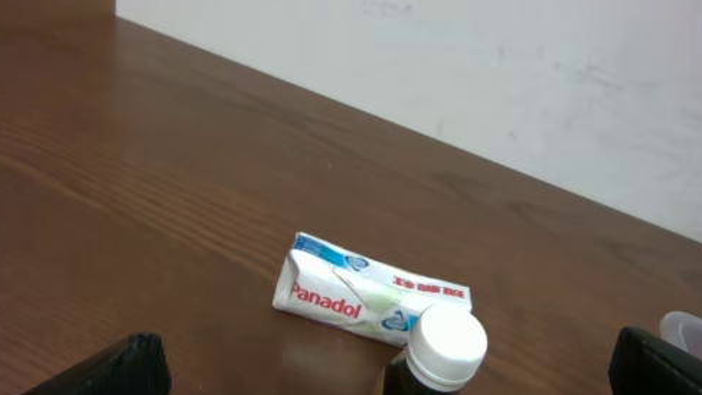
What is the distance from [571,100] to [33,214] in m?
0.546

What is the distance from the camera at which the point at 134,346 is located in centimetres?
8.8

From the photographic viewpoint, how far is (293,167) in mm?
478

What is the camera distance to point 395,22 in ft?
1.886

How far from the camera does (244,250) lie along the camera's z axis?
1.190ft

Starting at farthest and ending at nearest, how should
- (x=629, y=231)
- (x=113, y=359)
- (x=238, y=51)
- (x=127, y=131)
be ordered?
(x=238, y=51) → (x=629, y=231) → (x=127, y=131) → (x=113, y=359)

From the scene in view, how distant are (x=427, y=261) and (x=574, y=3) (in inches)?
13.37

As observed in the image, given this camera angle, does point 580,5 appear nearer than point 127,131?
No

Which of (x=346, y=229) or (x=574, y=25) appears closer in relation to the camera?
(x=346, y=229)

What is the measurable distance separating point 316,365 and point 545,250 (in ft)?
0.939

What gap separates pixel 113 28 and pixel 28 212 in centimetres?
42.0

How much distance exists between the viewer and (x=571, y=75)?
21.01 inches

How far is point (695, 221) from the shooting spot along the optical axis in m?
0.562

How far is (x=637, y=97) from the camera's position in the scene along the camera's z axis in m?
0.520

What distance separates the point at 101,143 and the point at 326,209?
8.31 inches

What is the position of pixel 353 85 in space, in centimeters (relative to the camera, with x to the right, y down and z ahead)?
(0.5, -15.1, 63.1)

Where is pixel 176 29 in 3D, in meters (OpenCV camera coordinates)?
(-0.250, -0.242, 0.681)

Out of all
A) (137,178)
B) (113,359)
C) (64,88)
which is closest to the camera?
(113,359)

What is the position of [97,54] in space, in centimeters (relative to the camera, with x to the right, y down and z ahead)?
(-30.9, -17.5, 58.3)

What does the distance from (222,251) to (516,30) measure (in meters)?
0.413

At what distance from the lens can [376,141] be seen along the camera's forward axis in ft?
1.896

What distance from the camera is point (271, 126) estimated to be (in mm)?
541

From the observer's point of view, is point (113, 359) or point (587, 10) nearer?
point (113, 359)
